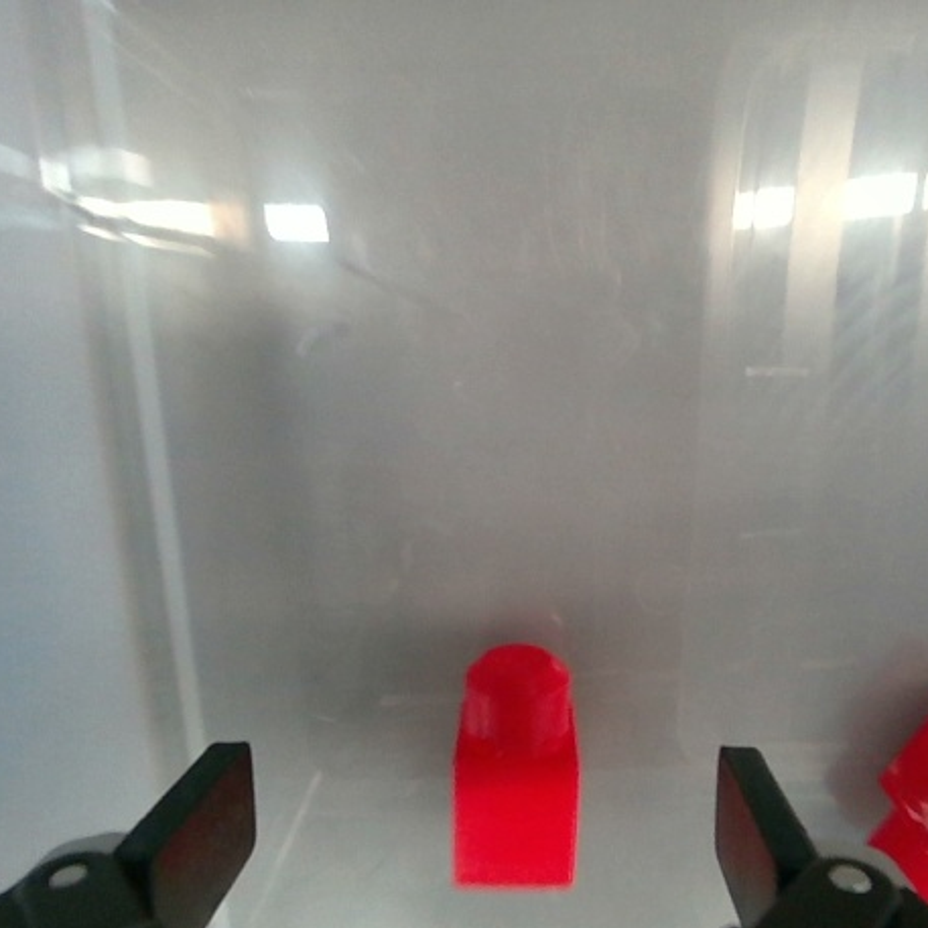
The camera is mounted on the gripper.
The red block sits 191 mm from the camera.
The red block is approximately 31 mm in width.
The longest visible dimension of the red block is 60 mm.
